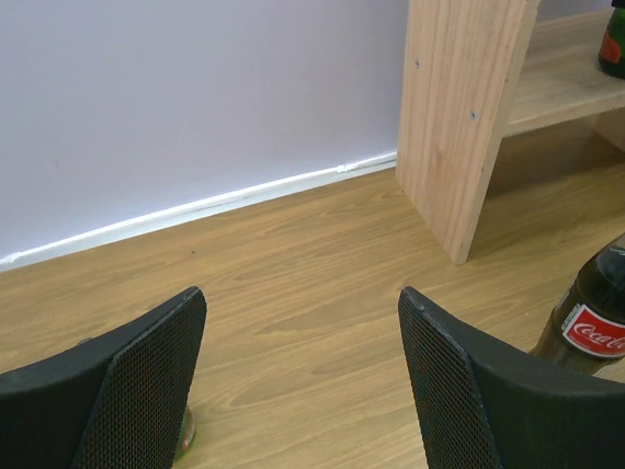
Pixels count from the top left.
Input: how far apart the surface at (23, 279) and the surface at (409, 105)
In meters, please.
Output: About 0.599 m.
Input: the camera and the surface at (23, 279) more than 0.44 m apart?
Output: yes
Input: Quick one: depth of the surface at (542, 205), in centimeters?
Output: It's about 64.0 cm away.
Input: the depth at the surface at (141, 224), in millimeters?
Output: About 681 mm from the camera.
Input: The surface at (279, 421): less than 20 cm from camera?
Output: no
